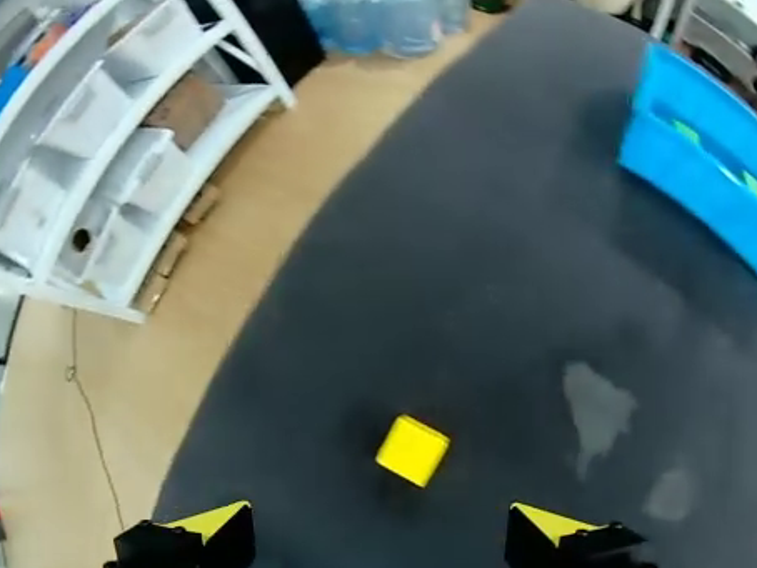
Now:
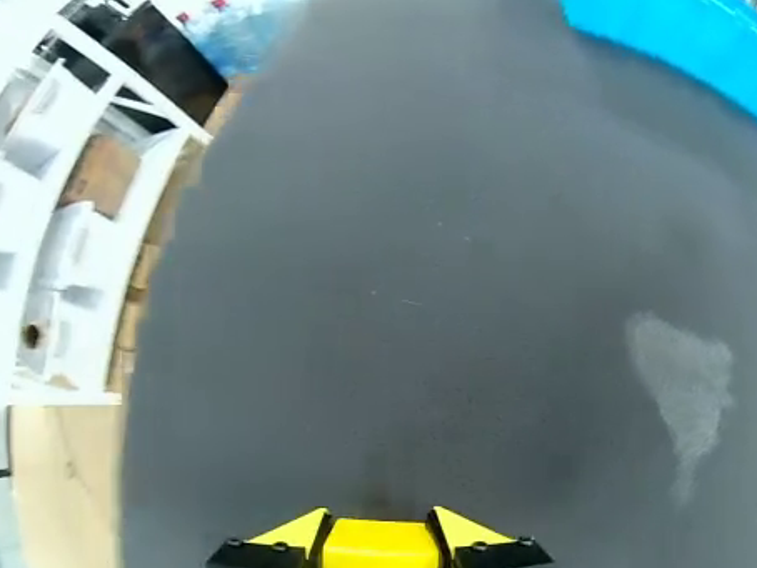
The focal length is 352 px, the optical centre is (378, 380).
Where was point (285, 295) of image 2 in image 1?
[386, 295]
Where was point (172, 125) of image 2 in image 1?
[264, 81]
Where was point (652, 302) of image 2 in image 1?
[586, 359]
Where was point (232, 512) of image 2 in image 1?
[311, 412]
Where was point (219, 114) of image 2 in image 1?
[308, 81]
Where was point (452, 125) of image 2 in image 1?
[508, 224]
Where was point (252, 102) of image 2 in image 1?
[386, 149]
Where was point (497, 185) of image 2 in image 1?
[520, 271]
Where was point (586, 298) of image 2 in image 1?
[547, 347]
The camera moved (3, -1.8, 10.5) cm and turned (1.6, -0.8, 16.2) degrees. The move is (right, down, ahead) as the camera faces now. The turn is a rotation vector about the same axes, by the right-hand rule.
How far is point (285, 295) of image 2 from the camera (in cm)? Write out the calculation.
Match in image 1: (386, 295)
Lens distortion: small
Without the rotation = (386, 295) rotated by (-1.6, 0.8, -16.2) degrees = (368, 306)
Shift in x = 368 - 285 = 83 px
Pixels from centre = 368 - 378 = -10 px
Depth = (focal length * move right - pixels from centre * move ahead) / shift = (352 * 3 - (-10) * 10.5) / 83 = (1056 - (-105)) / 83 = 1161 / 83 = 14.0 cm
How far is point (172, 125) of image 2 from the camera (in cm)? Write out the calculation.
Match in image 1: (264, 81)
Lens distortion: too large to triangulate
Depth ≈ 93.6 cm
